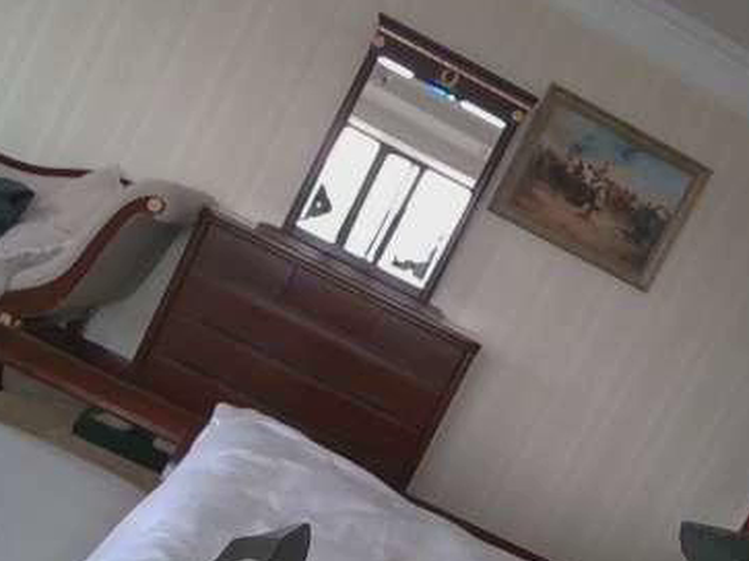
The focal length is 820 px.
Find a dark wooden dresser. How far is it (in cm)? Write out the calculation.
Position in the image: (306, 347)
Edge pixels: (168, 289), (438, 424)
Size in the image = √((438 − 168)² + (424 − 289)²) = 302 px
True size ≈ 113.5 cm
Distance = focal length × true size ÷ size in the image = 820 × 113.5 ÷ 302 = 308.2 cm
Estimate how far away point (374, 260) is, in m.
3.507
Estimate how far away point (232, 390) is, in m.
3.088
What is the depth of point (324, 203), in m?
3.452
